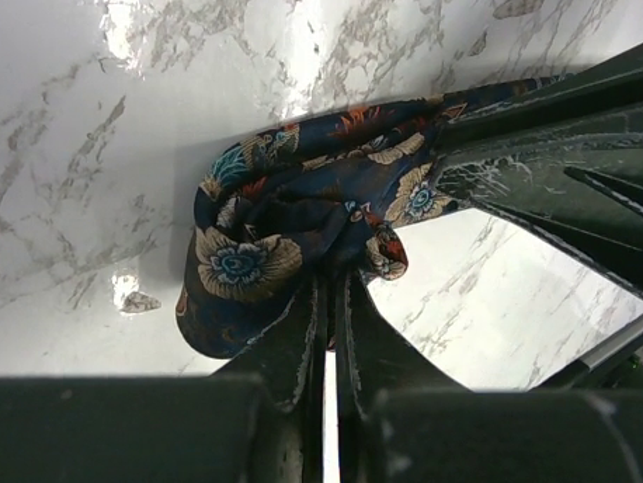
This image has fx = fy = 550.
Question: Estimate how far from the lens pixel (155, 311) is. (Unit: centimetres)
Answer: 15 cm

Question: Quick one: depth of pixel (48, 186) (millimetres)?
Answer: 115 mm

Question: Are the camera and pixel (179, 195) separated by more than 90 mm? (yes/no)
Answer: yes

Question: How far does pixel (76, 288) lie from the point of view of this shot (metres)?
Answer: 0.13 m

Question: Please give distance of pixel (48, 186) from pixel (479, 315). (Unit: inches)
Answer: 9 in

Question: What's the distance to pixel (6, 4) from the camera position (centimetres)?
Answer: 9 cm

